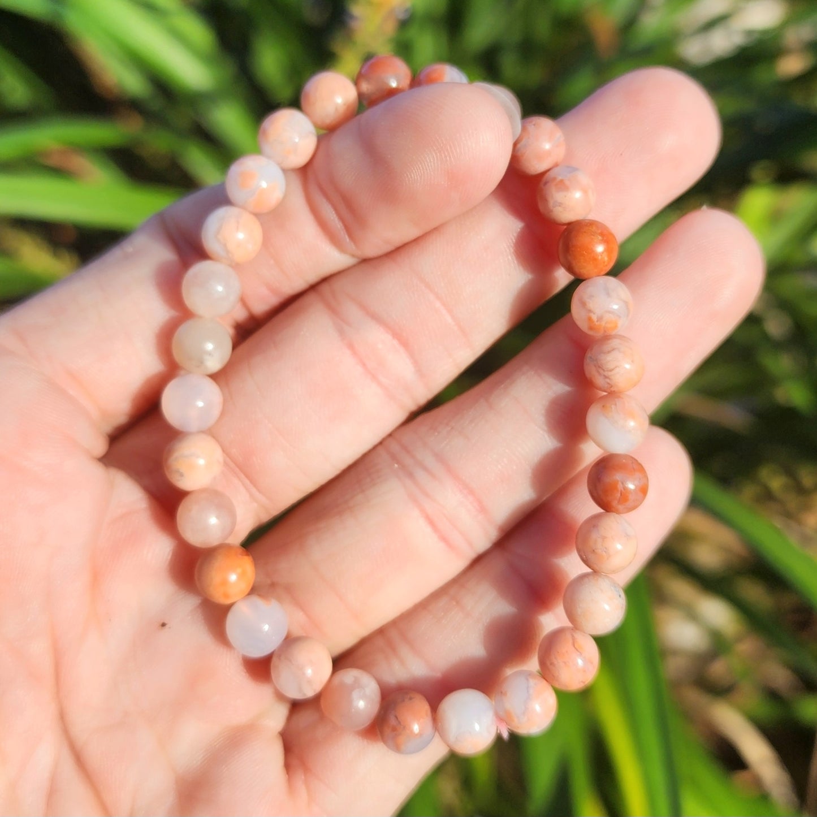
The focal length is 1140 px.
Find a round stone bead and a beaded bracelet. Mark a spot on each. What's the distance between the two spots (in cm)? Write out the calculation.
Round stone bead: at (466, 721), depth ≈ 10.9 cm
Beaded bracelet: at (603, 428), depth ≈ 11.3 cm
Offset in the image plane ≈ 3.1 cm
Depth offset = 11.3 - 10.9 = 0.4 cm
Total distance = √(offset in the image plane² + depth offset²) = √(3.1² + 0.4²) = 3.1 cm
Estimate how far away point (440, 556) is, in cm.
11.7
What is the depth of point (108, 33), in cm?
13.4
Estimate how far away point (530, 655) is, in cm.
11.6
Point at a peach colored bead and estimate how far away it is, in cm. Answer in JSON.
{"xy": [567, 658], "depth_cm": 11.0}
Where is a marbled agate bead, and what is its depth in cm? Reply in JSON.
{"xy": [525, 703], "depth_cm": 10.9}
